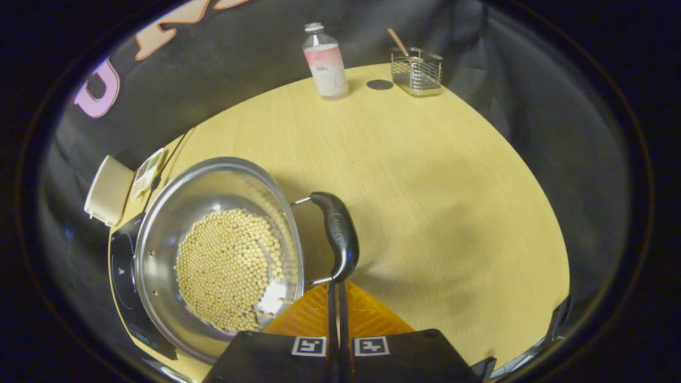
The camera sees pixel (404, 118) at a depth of 285 millimeters.
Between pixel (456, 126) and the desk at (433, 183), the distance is 140 millimeters.
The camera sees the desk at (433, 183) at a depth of 219 millimeters.
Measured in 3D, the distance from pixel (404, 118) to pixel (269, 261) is 303 millimeters.
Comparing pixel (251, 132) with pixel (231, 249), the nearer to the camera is pixel (231, 249).
